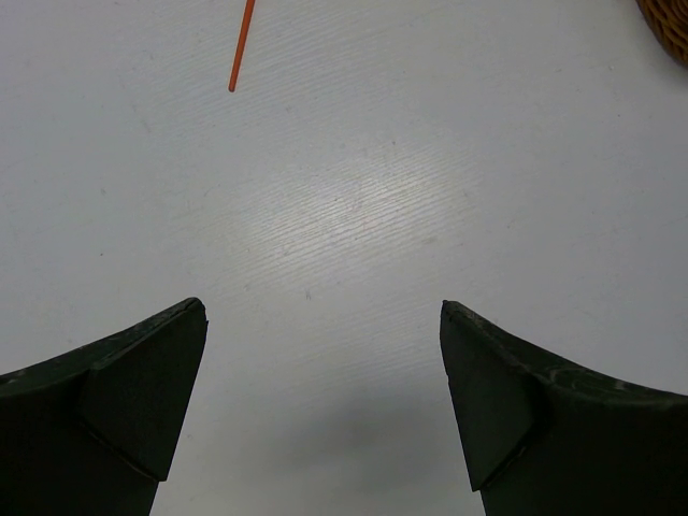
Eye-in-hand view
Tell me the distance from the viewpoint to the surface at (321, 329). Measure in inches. Approximately 12.9 in.
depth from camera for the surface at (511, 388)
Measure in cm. I'd say 8.8 cm.
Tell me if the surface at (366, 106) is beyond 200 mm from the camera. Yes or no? Yes
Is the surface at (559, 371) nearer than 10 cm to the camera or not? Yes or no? Yes
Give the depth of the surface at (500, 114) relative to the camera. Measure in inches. Its depth is about 13.1 in.
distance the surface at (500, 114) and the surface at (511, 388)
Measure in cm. Best guess: 29.8 cm.
